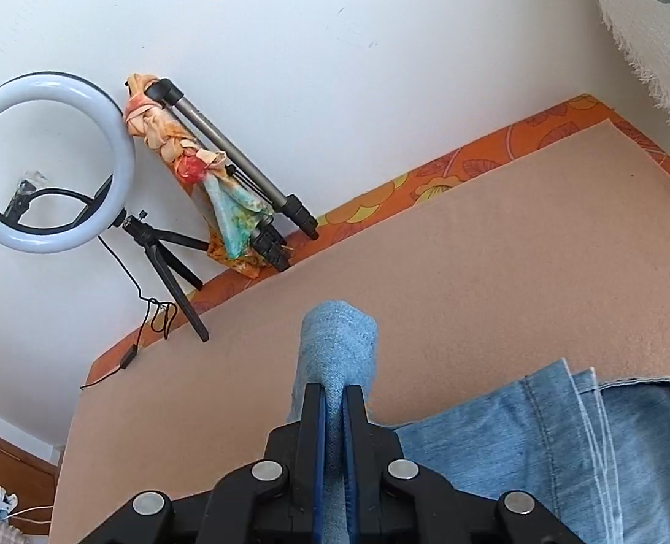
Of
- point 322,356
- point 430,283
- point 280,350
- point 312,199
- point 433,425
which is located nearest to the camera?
point 322,356

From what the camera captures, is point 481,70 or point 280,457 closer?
point 280,457

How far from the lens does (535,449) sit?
0.184 meters

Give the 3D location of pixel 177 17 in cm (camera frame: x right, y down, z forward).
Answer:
(-17.9, -30.0, 33.9)

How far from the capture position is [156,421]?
0.489m

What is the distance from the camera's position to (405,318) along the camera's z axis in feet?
1.176

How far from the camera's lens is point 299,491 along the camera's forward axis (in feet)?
0.241

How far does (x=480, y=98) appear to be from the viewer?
435 mm

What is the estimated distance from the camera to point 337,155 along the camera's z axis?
0.492 metres

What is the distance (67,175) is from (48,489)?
187.7 centimetres

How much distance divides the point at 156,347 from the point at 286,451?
61.9 cm

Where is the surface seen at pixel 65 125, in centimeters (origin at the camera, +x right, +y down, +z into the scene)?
(-36.3, -20.9, 39.3)

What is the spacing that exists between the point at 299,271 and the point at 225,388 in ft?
0.590

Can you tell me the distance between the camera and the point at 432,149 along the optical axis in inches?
19.23

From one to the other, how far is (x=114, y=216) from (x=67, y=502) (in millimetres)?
593

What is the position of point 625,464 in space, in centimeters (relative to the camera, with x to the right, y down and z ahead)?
(17.2, 10.8, 15.1)

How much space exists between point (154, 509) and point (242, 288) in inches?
20.47

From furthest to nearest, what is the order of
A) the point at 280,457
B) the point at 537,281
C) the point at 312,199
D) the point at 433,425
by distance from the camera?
the point at 312,199, the point at 537,281, the point at 433,425, the point at 280,457

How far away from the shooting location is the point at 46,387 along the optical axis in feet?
3.020

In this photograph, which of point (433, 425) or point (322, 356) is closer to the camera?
point (322, 356)

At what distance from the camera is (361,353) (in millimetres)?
134

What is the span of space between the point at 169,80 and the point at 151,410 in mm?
470

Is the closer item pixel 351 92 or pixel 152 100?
pixel 152 100
